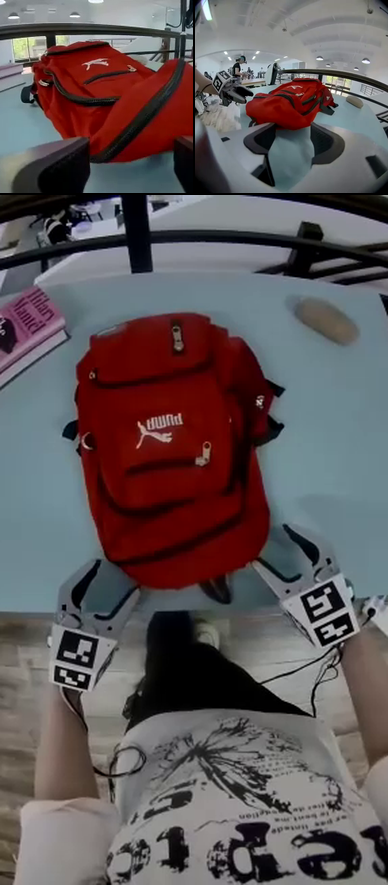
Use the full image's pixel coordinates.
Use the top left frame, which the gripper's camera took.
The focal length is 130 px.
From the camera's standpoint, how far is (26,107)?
35.8 cm

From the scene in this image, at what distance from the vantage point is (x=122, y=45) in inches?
211.24

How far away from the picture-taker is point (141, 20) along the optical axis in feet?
13.013

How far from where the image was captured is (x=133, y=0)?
3729 millimetres

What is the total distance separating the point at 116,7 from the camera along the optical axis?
473.6 centimetres

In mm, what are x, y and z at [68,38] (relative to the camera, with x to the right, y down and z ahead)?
(-1840, -3445, 7502)

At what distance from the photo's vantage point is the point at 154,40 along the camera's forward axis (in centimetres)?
302.8

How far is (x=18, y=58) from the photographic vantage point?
290.47 inches

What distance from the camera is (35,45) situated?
24.010 feet

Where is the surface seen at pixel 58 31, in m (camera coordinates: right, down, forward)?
(-0.258, -0.403, 0.777)

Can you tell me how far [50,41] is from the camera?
31.39 inches

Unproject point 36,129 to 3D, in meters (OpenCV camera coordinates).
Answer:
(-0.125, 0.070, 0.273)
